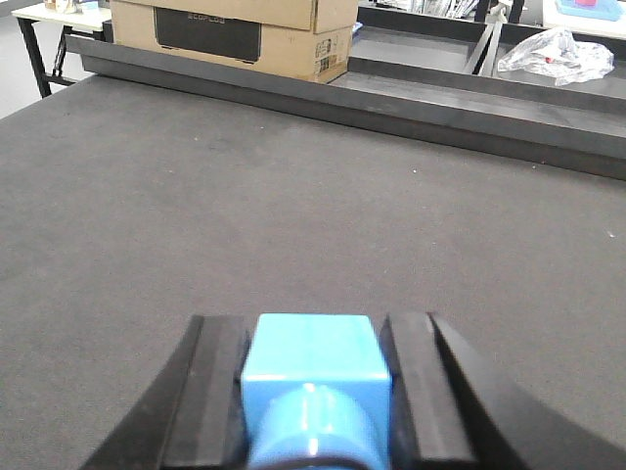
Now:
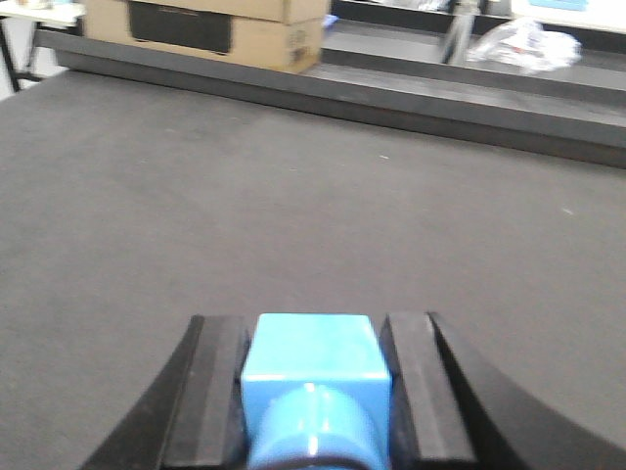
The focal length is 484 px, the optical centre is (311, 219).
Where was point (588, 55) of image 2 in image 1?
[622, 67]
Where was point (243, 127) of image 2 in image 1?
[269, 137]
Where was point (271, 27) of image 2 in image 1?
[301, 36]
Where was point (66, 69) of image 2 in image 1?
[92, 74]
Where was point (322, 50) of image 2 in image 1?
[350, 59]
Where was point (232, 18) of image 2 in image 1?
[259, 26]
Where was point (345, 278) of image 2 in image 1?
[375, 300]
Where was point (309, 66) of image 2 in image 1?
[337, 75]
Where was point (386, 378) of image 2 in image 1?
on the gripper
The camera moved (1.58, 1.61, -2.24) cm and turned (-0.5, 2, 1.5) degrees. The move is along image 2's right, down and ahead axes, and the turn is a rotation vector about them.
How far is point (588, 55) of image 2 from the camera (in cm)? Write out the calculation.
Same point in image 1: (622, 67)
Lens distortion: small
Corrected for the turn = (622, 67) rotated by (0.5, -2, -1.5) degrees = (595, 58)
Shift in x = 595 − 588 = 7 px, too small to triangulate
Depth ≈ 168.1 cm
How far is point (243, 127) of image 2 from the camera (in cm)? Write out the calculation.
Same point in image 1: (269, 137)
Lens distortion: small
Corrected for the turn = (269, 137) rotated by (0.5, -2, -1.5) degrees = (250, 134)
Shift in x = 250 − 243 = 7 px, too small to triangulate
Depth ≈ 94.7 cm
